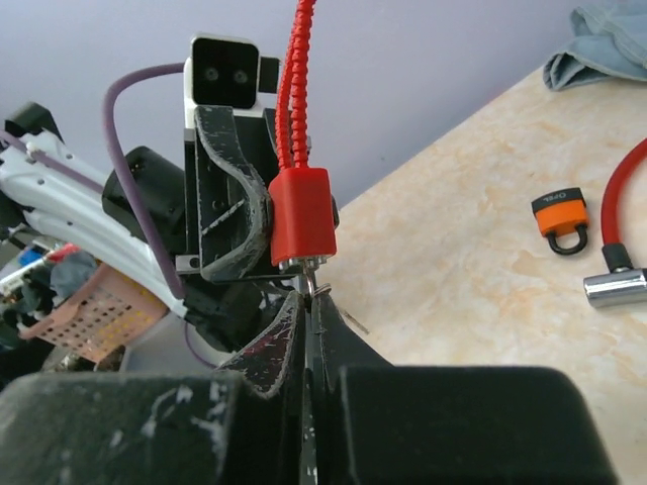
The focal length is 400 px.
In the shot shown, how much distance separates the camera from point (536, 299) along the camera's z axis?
0.360m

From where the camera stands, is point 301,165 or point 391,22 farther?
point 391,22

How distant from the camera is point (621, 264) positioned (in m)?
0.315

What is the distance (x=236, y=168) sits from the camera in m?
0.178

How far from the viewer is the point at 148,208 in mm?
294

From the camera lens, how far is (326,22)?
23.51 inches

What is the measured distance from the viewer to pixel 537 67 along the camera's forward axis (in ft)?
2.176

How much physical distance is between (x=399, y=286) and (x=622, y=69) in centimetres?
35.7

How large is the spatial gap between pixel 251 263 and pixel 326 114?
54.3 cm

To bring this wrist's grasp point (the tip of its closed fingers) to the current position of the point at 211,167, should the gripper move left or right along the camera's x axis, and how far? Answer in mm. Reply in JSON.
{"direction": "left", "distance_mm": 58}

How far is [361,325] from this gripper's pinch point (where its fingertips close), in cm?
34.3

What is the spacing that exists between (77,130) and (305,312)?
2.247ft

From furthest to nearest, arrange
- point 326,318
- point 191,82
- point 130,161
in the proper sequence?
point 130,161, point 191,82, point 326,318

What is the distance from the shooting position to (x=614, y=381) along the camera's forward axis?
28.2 centimetres

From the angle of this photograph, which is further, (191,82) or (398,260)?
(398,260)

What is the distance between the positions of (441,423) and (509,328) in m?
0.369

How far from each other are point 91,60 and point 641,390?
752 mm

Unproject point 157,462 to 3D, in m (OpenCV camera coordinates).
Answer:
(-0.012, 0.016, 0.029)

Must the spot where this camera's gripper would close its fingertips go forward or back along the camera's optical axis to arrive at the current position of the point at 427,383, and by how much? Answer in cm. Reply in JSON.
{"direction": "back", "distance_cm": 11.5}

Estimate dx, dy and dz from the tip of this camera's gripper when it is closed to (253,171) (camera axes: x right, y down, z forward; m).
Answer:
(-0.027, -0.053, 0.027)

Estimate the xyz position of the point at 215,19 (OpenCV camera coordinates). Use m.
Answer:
(-0.158, -0.333, 0.578)

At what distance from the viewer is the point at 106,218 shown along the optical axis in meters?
0.381

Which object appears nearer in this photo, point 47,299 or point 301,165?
point 301,165

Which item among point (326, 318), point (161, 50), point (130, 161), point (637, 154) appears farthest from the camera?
point (161, 50)

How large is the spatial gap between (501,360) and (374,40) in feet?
1.671

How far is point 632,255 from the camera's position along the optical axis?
332 millimetres

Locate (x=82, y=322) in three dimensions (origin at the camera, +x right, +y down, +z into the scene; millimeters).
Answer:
(-495, 158, 806)
